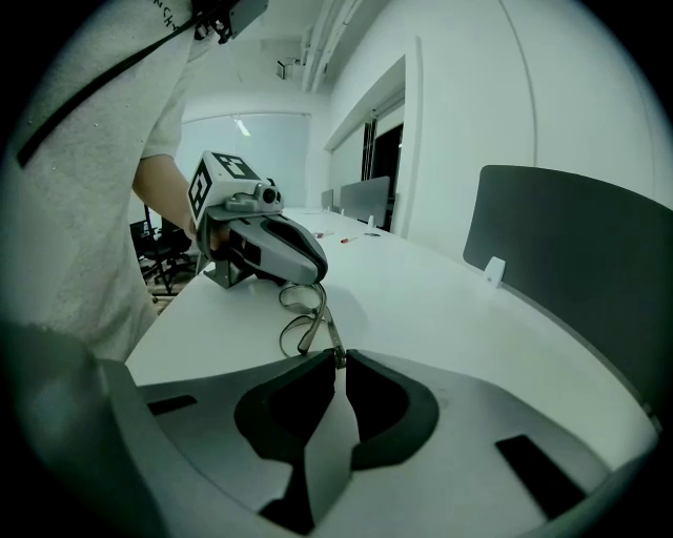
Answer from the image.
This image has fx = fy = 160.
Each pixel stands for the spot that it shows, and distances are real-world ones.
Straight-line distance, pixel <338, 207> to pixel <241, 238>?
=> 192.9 centimeters
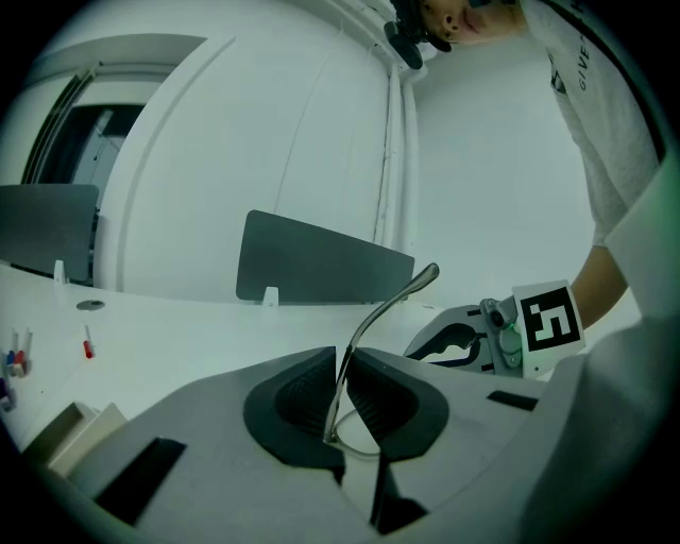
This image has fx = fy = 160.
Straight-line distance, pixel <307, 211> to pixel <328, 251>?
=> 20.5 centimeters
